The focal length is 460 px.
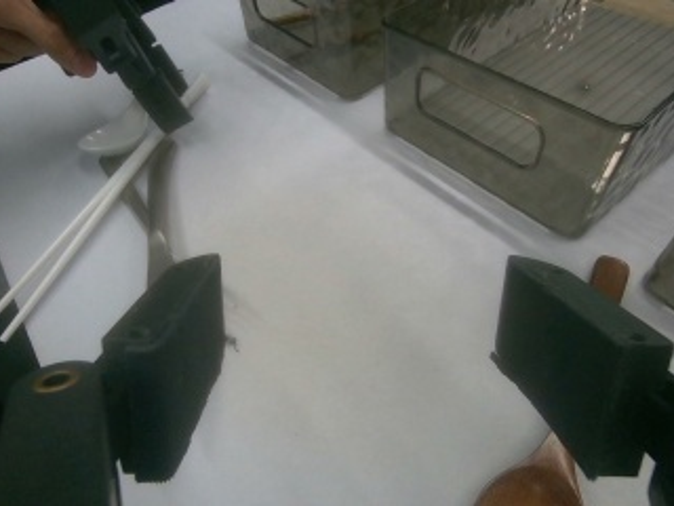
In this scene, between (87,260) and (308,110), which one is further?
(308,110)

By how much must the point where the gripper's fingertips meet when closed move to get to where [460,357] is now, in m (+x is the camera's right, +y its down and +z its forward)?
(0.054, 0.043, 0.108)

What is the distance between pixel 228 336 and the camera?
0.237 meters

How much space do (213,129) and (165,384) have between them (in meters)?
0.310

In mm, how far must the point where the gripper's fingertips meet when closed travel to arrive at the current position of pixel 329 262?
149

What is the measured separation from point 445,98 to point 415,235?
0.096m

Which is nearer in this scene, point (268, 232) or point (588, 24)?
point (268, 232)

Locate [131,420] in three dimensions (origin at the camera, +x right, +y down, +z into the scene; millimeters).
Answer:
(-30, 25, 66)

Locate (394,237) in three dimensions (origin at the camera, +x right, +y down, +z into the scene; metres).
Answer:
(0.033, -0.009, 0.269)

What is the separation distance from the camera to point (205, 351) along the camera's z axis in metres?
0.085

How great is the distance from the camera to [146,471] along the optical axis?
0.225 ft

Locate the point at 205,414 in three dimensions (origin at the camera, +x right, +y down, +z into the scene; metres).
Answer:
(-0.062, 0.076, 0.213)

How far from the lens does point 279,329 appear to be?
237 millimetres

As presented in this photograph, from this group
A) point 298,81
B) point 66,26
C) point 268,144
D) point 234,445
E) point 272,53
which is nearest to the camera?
point 234,445

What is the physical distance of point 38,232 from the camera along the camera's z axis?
29.5 cm

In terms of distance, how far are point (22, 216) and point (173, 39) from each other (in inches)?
9.17

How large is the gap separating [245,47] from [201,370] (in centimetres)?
39.8

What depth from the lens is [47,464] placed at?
0.158 ft

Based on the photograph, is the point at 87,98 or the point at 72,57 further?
the point at 87,98

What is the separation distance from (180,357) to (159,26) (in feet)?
1.587

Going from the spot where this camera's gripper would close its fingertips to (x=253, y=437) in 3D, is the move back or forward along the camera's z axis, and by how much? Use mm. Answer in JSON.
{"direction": "forward", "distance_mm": 93}

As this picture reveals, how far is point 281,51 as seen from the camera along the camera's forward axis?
0.382m

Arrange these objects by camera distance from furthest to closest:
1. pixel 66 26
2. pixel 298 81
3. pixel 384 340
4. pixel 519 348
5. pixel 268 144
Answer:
1. pixel 298 81
2. pixel 268 144
3. pixel 66 26
4. pixel 384 340
5. pixel 519 348

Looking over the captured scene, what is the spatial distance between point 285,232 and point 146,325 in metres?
0.209

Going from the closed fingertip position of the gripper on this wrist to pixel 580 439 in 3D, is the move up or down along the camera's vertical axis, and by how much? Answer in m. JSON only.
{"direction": "down", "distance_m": 0.025}

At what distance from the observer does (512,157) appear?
0.873 feet

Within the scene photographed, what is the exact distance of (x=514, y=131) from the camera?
0.274m
